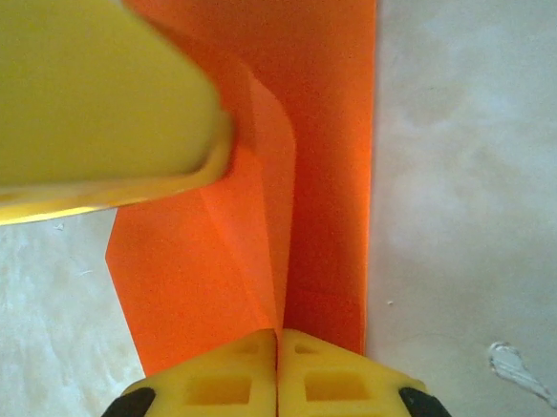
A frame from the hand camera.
(1) What's the depth of point [308, 135] in this frame? I need it in m. A rough figure will do.
Solution: Maybe 0.10 m.
(2) What's the depth of point [415, 263] in this frame? I need it in m. A rough figure will do.
Solution: Maybe 0.08 m.
(3) What's the depth of point [16, 229] in this frame? I need it in m. A rough figure will do.
Solution: Maybe 0.20 m.
(4) What's the depth of point [446, 49] in this frame? I need it in m. A rough figure will do.
Solution: Maybe 0.08 m.
(5) What's the depth of point [296, 262] in this frame? I need it in m. A rough figure will do.
Solution: Maybe 0.10 m.
(6) What's the depth of point [315, 344] in this frame? I need it in m. A rough figure will do.
Solution: Maybe 0.08 m.
(7) Where along the depth axis is point [96, 395], counting from the camera? I need it in m. A rough figure will do.
Solution: I'd say 0.14 m.
